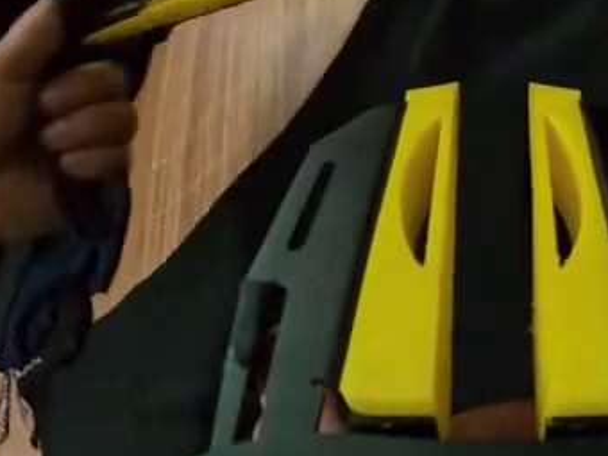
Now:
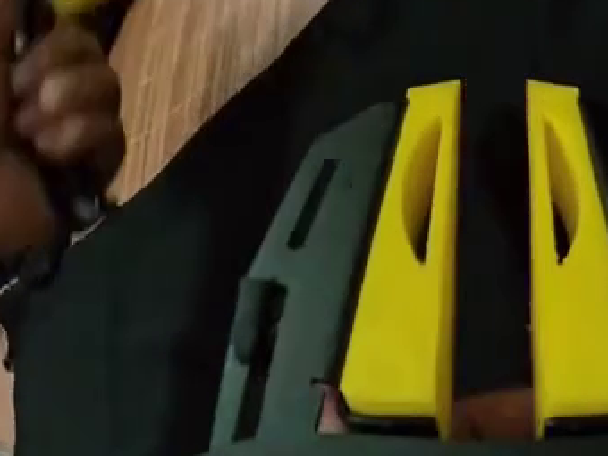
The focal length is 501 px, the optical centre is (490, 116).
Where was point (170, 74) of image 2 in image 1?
[180, 156]
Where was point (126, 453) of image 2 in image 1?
out of view
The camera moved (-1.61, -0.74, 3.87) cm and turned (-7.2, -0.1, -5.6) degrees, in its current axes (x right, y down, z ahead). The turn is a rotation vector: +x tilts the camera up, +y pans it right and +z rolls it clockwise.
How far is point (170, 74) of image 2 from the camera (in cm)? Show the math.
Same point in image 1: (180, 156)
Lens distortion: too large to triangulate
Depth by eye ~ 40.8 cm
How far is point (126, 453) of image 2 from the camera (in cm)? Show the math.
Same point in image 1: out of view, so can't triangulate
Depth by eye ~ 25.7 cm
